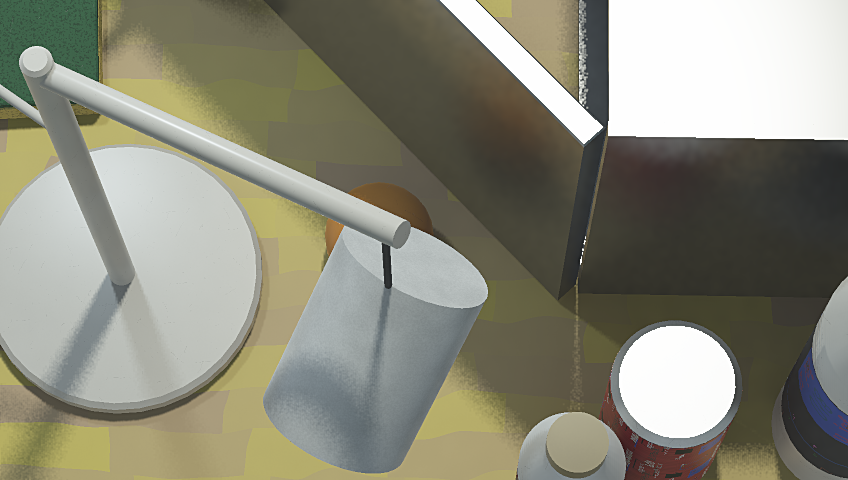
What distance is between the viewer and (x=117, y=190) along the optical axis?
4.467ft

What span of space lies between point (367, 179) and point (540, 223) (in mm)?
146

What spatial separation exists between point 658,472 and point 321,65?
0.32 meters

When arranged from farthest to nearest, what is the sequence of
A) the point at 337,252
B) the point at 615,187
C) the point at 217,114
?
the point at 217,114 > the point at 615,187 > the point at 337,252

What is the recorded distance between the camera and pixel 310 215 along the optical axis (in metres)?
1.37

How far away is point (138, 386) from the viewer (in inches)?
52.22

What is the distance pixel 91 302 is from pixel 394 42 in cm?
23.5

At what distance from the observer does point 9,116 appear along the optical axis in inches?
54.51

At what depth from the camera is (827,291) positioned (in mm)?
1344

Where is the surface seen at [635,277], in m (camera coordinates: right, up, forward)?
(0.115, -0.020, 1.326)

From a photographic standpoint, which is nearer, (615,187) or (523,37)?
(615,187)

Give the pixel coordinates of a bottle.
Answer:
(571,450)

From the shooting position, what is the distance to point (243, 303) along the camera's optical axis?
4.399 feet

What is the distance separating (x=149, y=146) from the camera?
1.37 metres

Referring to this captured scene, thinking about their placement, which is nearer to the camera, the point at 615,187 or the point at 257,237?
the point at 615,187

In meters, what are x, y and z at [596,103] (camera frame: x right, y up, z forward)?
(0.098, 0.078, 1.384)

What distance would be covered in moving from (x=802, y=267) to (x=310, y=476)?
0.29 m

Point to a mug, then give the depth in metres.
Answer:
(373, 350), 1.063 metres

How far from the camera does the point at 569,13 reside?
1.41 m
